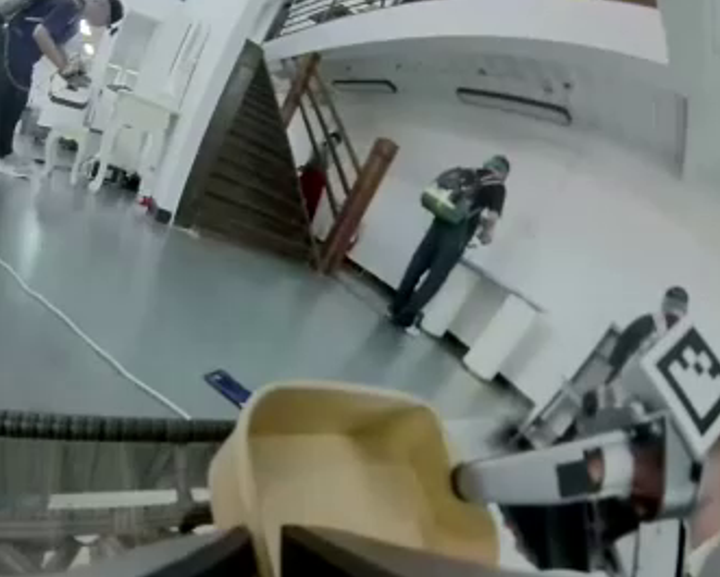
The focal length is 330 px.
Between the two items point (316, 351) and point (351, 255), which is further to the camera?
point (351, 255)

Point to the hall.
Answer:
(447,234)

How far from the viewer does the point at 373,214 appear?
4.61m

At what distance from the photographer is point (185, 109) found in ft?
6.53

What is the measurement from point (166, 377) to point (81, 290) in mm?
455

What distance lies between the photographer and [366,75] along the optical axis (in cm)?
444.2

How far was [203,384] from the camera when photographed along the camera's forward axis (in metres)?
0.71

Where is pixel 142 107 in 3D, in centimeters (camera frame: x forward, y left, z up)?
(188.2, 135.7, 133.5)

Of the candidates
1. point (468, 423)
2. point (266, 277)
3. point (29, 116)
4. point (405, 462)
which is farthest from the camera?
point (29, 116)

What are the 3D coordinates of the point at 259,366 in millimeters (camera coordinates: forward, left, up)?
(947, 297, -234)

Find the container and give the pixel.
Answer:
(344,469)

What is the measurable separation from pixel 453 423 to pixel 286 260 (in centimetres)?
180.1

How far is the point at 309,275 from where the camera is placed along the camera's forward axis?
2.65 meters

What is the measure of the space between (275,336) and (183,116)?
177.4cm

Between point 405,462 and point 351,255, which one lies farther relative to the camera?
point 351,255

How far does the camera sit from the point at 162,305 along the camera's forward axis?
37.34 inches

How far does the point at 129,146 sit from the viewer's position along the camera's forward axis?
2.60m

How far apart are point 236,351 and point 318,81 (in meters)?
4.16

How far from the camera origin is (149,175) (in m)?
1.95
